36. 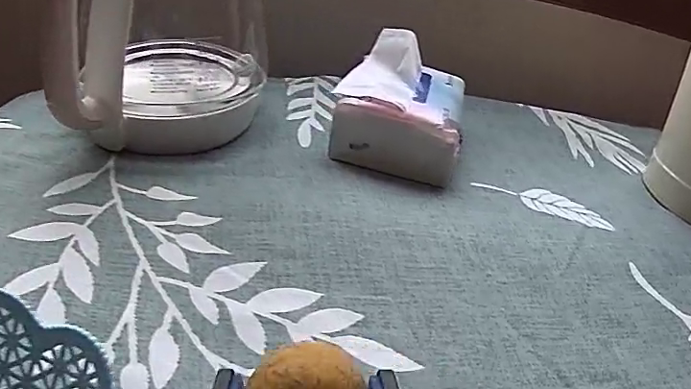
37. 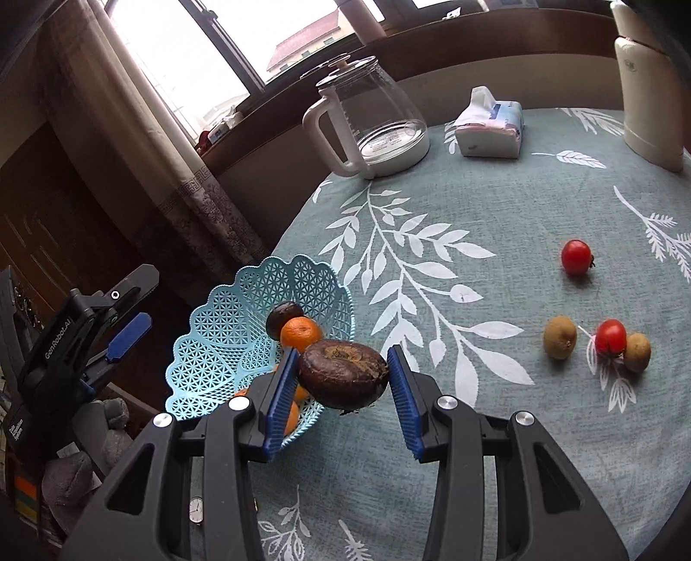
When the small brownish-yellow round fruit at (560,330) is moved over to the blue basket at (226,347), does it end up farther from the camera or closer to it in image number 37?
Farther
